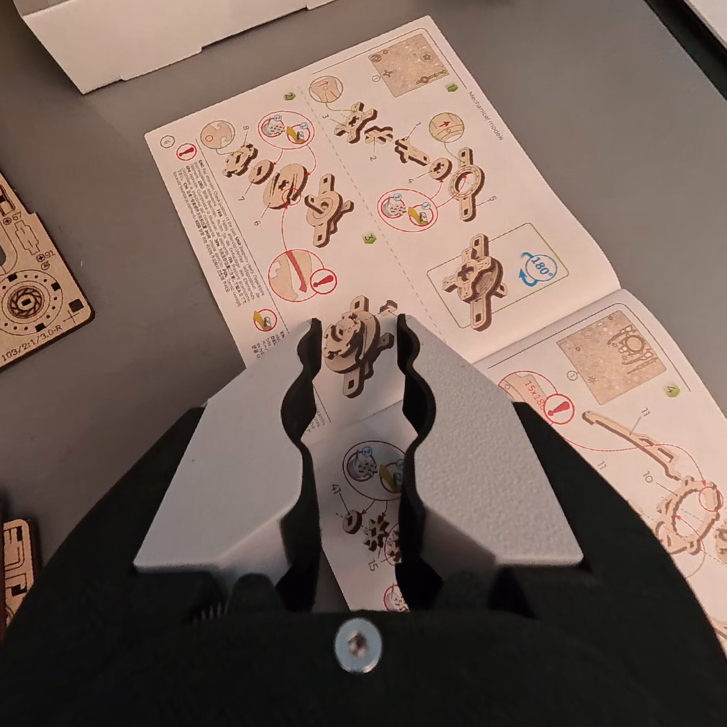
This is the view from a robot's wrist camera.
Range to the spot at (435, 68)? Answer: The depth of the spot at (435, 68) is 18.1 centimeters.
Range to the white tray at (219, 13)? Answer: The depth of the white tray at (219, 13) is 17.6 centimeters.
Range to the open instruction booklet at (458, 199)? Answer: The depth of the open instruction booklet at (458, 199) is 16.7 centimeters.
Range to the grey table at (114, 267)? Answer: The depth of the grey table at (114, 267) is 16.4 centimeters.
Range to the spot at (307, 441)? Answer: The depth of the spot at (307, 441) is 14.6 centimeters.
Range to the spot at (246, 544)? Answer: The depth of the spot at (246, 544) is 6.6 centimeters.
